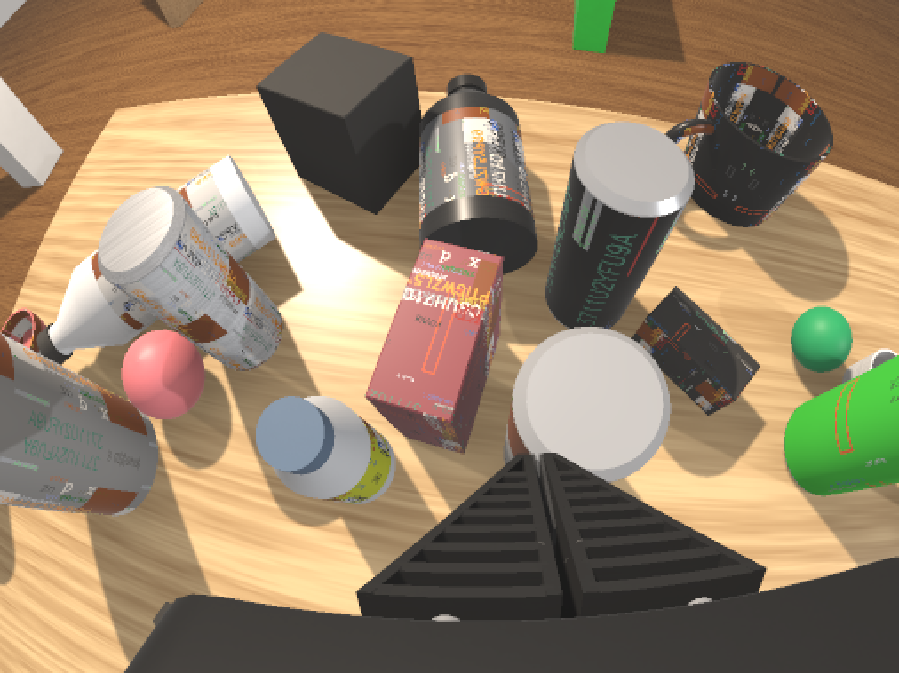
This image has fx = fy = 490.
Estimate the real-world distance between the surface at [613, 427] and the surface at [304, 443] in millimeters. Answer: 114 mm.
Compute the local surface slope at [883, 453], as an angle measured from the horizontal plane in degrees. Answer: 90 degrees.
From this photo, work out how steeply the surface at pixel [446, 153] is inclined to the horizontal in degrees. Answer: 26 degrees.
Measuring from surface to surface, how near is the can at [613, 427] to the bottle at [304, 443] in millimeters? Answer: 62 mm.
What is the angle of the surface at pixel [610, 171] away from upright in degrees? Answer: 90 degrees.
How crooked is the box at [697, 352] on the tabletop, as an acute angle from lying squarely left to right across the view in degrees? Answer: 48 degrees.
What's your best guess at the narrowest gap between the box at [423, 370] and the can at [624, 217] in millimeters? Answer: 34 mm.
